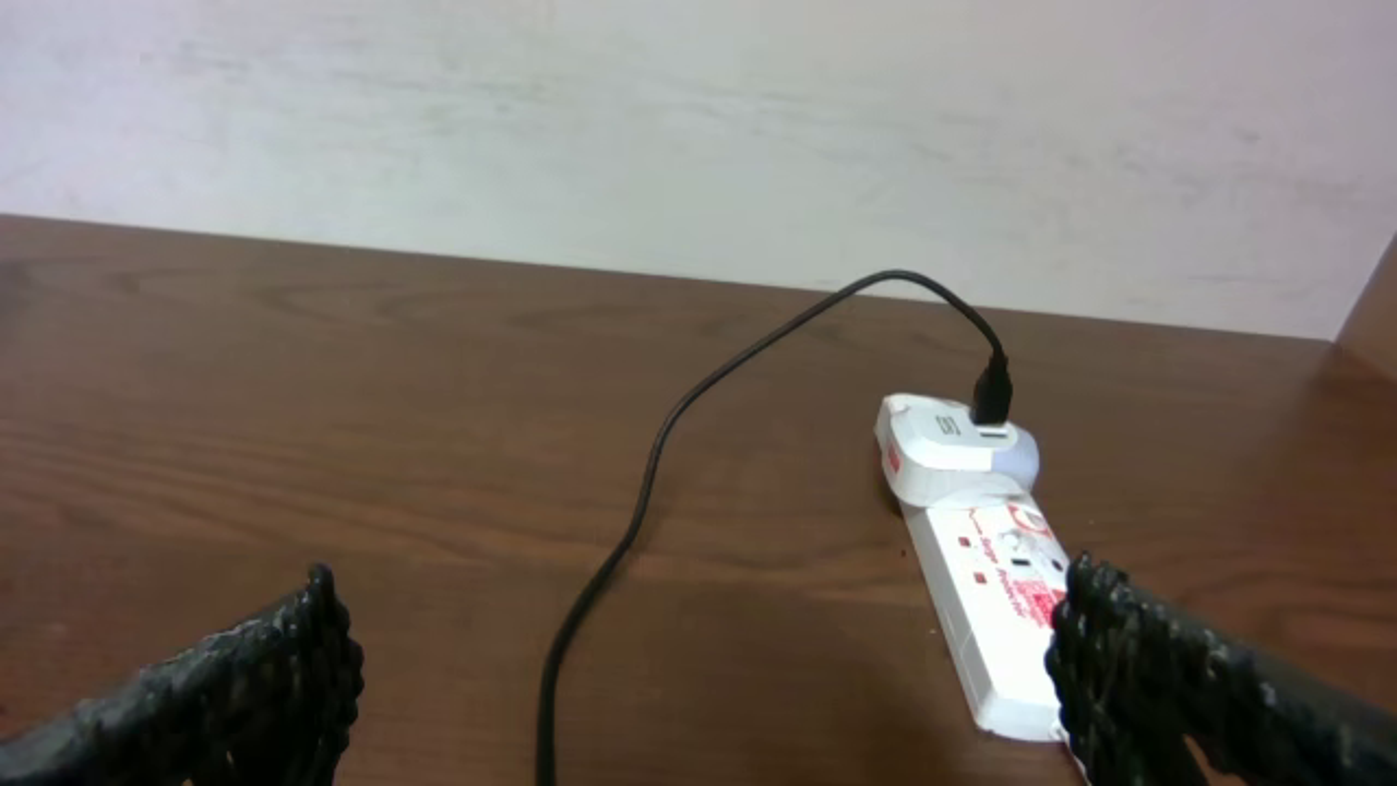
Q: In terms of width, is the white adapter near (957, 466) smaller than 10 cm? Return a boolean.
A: True
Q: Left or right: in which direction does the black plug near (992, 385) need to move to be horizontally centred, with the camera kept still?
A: Left
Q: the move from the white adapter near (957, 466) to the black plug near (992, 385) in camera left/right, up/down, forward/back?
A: 2.0 cm right, then 3.8 cm up, then 0.8 cm forward
